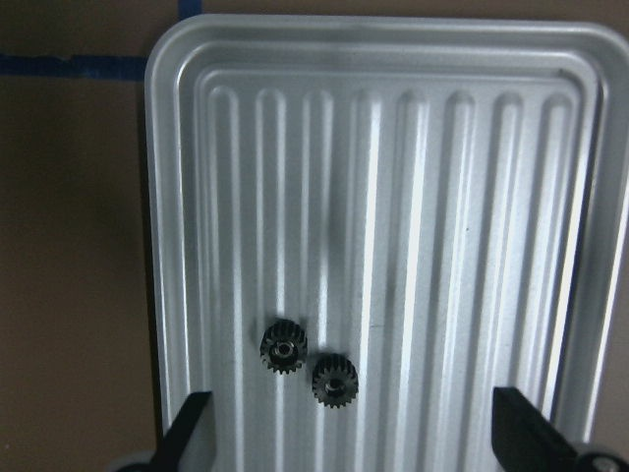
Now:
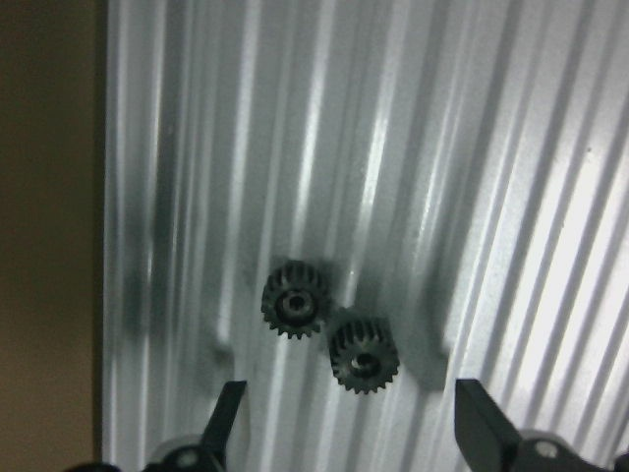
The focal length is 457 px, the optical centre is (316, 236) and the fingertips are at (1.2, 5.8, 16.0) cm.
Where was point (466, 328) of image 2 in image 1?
[406, 355]
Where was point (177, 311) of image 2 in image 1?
[207, 360]
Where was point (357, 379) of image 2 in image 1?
[330, 397]
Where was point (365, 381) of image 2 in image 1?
[336, 398]
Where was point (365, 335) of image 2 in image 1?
[331, 367]
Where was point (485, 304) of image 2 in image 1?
[416, 337]
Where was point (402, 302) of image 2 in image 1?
[357, 341]
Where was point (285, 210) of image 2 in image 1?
[270, 288]
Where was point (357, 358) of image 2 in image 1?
[330, 383]
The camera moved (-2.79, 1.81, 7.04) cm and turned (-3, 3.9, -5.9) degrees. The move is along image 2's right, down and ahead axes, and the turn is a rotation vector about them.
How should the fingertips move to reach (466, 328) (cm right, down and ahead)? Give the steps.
Match in image 1: (406, 355)
Lens distortion: small
Corrected for the turn = (406, 355) rotated by (3, -3.9, 5.9) degrees = (362, 336)
Shift in x = 362 - 466 = -104 px
Pixels from centre = 362 - 316 = 46 px
Depth = (focal length * move right - pixels from centre * move ahead) / shift = (457 * (-2.79) - 46 * 7.04) / (-104) = (-1275.03 - 323.84) / (-104) = -1598.87 / (-104) = 15.4 cm
Right of the camera = (x - centre x) * depth / focal length = (466 - 316) * 15.4 / 457 = 5.1 cm
Down from the camera = (y - centre y) * depth / focal length = (328 - 236) * 15.4 / 457 = 3.1 cm
From the fingertips = (right, down, depth) - fingertips = (5.1, 3.1, 15.4) - (1.2, 5.8, 16.0) = (3.9, -2.7, -0.6) cm
Between the fingers? no
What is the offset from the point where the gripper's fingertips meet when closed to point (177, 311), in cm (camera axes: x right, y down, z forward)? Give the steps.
Match in image 1: (207, 360)
Lens distortion: small, but there's too little parallax to triangulate reliably
Depth by eye ≈ 14.9 cm
Right of the camera = (x - centre x) * depth / focal length = (177 - 316) * 14.9 / 457 = -4.5 cm
Down from the camera = (y - centre y) * depth / focal length = (311 - 236) * 14.9 / 457 = 2.4 cm
From the fingertips = (right, down, depth) - fingertips = (-4.5, 2.4, 14.9) - (1.2, 5.8, 16.0) = (-5.7, -3.4, -1.1) cm
Between the fingers? no
